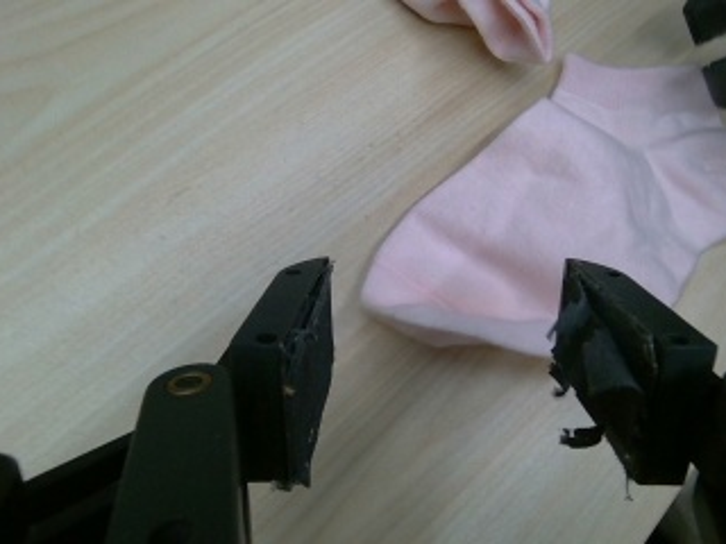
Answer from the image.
Prompt: Find the depth of the spot at pixel 171,114. Give it in centimeters.
Response: around 17.7 cm

Prompt: How far is the spot at pixel 10,85 from me, looking through this camera (centimeters)?
Response: around 17.6 cm

Prompt: How far into the scene is the spot at pixel 336,89, counting from the camera (centimeters)?
Response: around 18.6 cm

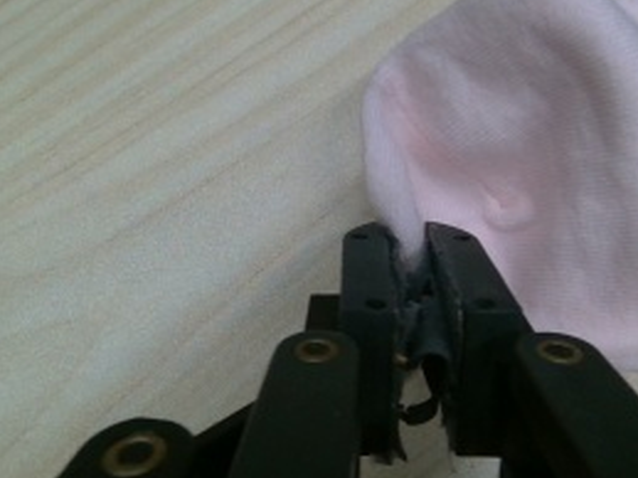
Prompt: Find the depth of the spot at pixel 410,287. Give it in centimeters.
Response: around 9.1 cm

Prompt: How far is the spot at pixel 506,129 from me, looking through this camera (centimeters)?
Response: around 9.4 cm

Prompt: How far into the scene is the spot at pixel 82,203, counting from the camera (centimeters)?
Response: around 12.4 cm

